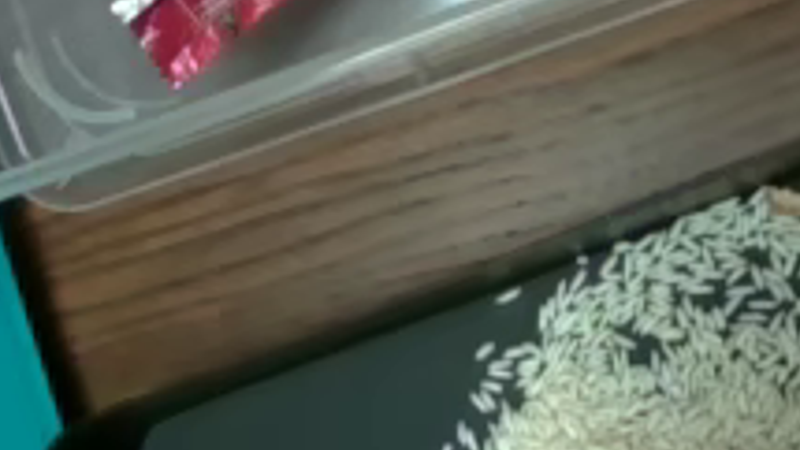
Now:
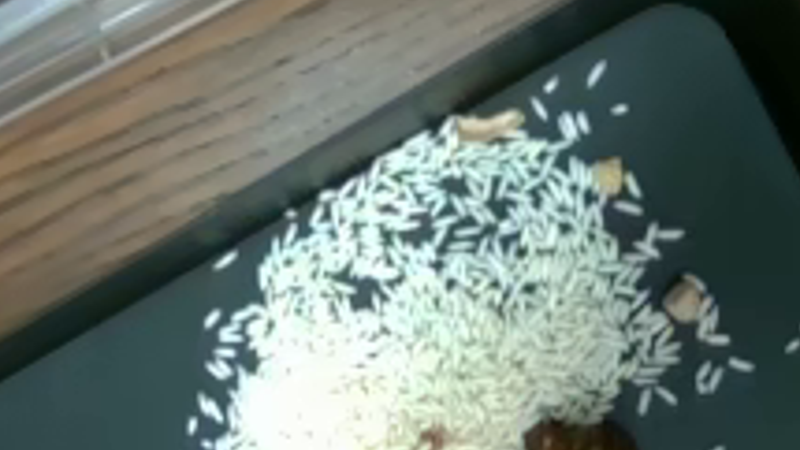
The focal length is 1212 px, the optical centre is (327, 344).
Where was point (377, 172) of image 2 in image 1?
[678, 232]
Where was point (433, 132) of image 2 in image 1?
[743, 199]
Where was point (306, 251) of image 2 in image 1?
[592, 299]
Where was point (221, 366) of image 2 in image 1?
[485, 399]
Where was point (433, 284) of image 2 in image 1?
[717, 352]
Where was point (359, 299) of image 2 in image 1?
[637, 355]
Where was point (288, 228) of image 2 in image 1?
[577, 274]
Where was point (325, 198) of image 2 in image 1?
[620, 250]
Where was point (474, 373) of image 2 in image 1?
[745, 448]
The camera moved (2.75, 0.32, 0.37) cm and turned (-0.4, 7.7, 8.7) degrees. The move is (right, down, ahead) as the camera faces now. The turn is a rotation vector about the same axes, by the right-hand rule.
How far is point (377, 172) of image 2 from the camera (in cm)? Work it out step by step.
Match in image 1: (678, 232)
Lens distortion: small
Corrected for the turn = (678, 232) rotated by (0.4, -7.7, -8.7) degrees = (487, 188)
Disparity in x = 487 − 377 = 110 px
Pixels from centre = 487 − 327 = 160 px
Depth = (focal length × move right − pixels from centre × move ahead) / disparity = (1212 × 2.75 − 160 × 0.37) / 110 = (3333 − 59.2) / 110 = 3273.8 / 110 = 29.8 cm
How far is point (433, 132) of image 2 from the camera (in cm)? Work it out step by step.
Match in image 1: (743, 199)
Lens distortion: small
Corrected for the turn = (743, 199) rotated by (0.4, -7.7, -8.7) degrees = (543, 148)
Disparity in x = 543 − 433 = 110 px
Pixels from centre = 543 − 327 = 216 px
Depth = (focal length × move right − pixels from centre × move ahead) / disparity = (1212 × 2.75 − 216 × 0.37) / 110 = (3333 − 79.92) / 110 = 3253.08 / 110 = 29.6 cm
